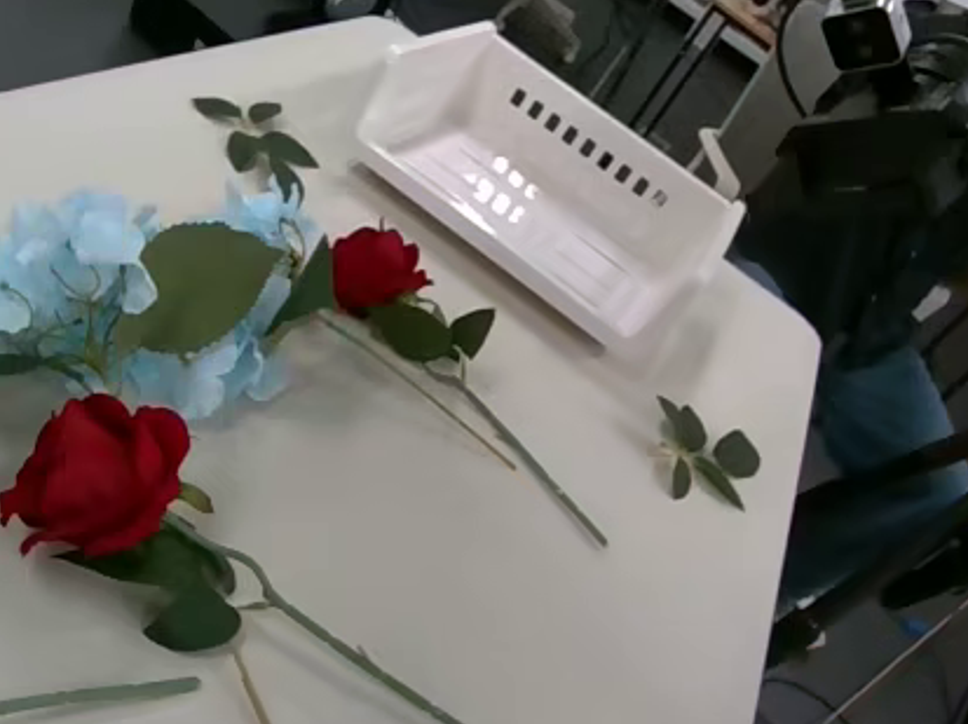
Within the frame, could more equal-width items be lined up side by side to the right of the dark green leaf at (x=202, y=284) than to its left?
yes

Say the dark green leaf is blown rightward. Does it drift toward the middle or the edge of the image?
the middle

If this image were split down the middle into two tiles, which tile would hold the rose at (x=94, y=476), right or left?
left

